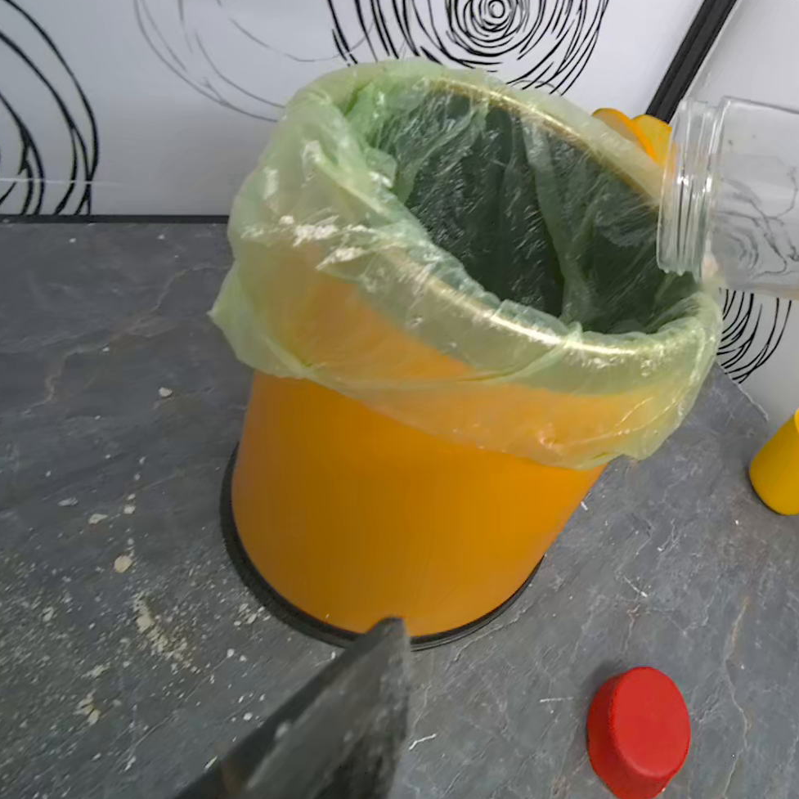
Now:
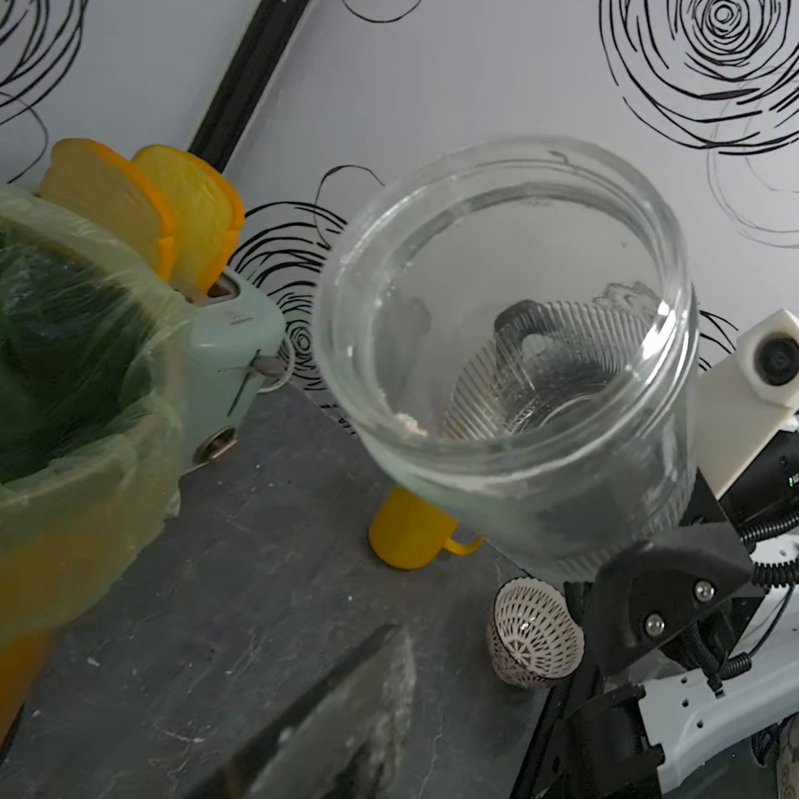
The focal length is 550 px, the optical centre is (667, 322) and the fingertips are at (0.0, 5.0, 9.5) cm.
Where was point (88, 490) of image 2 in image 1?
[682, 355]
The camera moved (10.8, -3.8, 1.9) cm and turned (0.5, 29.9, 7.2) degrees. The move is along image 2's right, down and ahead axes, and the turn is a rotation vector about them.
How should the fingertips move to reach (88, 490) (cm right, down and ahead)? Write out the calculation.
Same point in image 1: (682, 355)
Lens distortion: small
With the camera's turn undone = (682, 355) rotated by (-0.5, -29.9, -7.2) degrees = (377, 382)
Parallax in x = 377 - 88 = 289 px
Pixels from centre = 377 - 667 = -290 px
Depth = (focal length * move right - pixels from centre * move ahead) / parallax = (550 * 10.8 - (-290) * 1.9) / 289 = (5940 - (-551)) / 289 = 6491 / 289 = 22.5 cm
Right of the camera: about -23.8 cm
Down from the camera: about 6.4 cm
From the fingertips = (right, down, depth) - fingertips = (-23.8, 6.4, 22.5) - (0.0, 5.0, 9.5) = (-23.8, 1.4, 13.0) cm
Would the fingertips close on that exact spot? no
